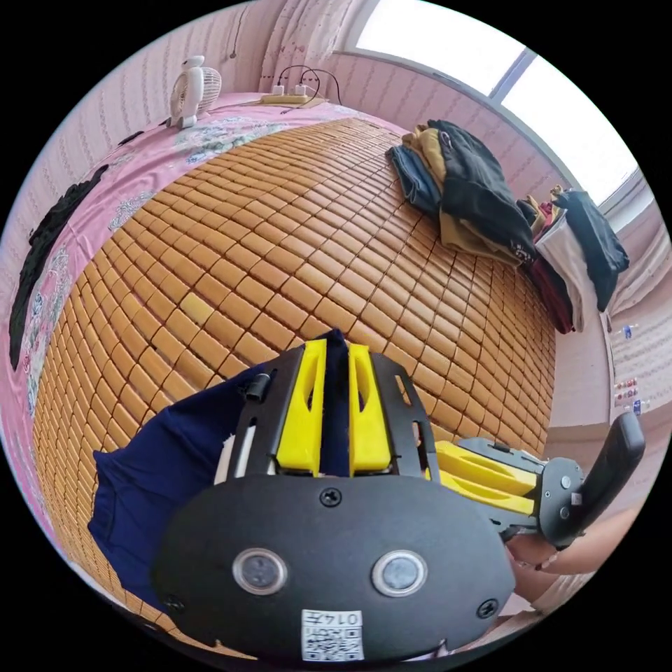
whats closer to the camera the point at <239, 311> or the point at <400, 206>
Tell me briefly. The point at <239, 311>, I think.
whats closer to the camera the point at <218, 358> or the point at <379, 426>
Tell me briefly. The point at <379, 426>, I think.
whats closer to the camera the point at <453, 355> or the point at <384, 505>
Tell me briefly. The point at <384, 505>, I think.
